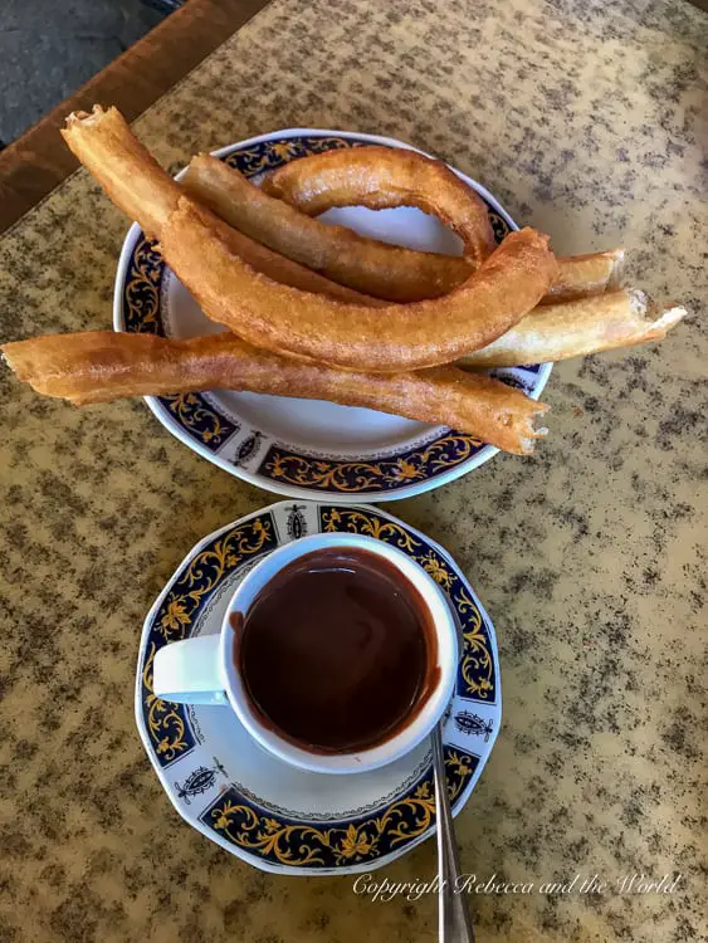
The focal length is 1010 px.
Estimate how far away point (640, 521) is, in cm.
45.6
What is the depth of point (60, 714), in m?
0.400
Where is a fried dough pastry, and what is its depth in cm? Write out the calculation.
Pixel: (322, 312)
Endpoints: (77, 154), (514, 323)
Span in the image = sqrt((514 - 77)^2 + (323 - 154)^2) = 469 px
Physical span: about 18.4 cm
Depth = focal length * physical span / span in the image = 1010 * 18.4 / 469 = 39.6 cm
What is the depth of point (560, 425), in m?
0.472
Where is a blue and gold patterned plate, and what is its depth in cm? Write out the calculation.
Pixel: (306, 424)
Endpoints: (215, 152), (404, 496)
Span in the image = sqrt((404 - 215)^2 + (496 - 152)^2) = 393 px
Physical span: about 16.7 cm
Depth = focal length * physical span / span in the image = 1010 * 16.7 / 393 = 42.9 cm
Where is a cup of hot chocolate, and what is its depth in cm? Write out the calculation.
Pixel: (325, 654)
Endpoints: (154, 677), (455, 639)
Span in the image = sqrt((455 - 154)^2 + (677 - 639)^2) = 303 px
Physical span: about 11.3 cm
Depth = focal length * physical span / span in the image = 1010 * 11.3 / 303 = 37.7 cm
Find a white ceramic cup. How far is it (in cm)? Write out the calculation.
Pixel: (228, 689)
Endpoints: (155, 674), (457, 649)
Span in the image = sqrt((457 - 155)^2 + (674 - 649)^2) = 303 px
Physical span: about 10.6 cm
Depth = focal length * physical span / span in the image = 1010 * 10.6 / 303 = 35.3 cm
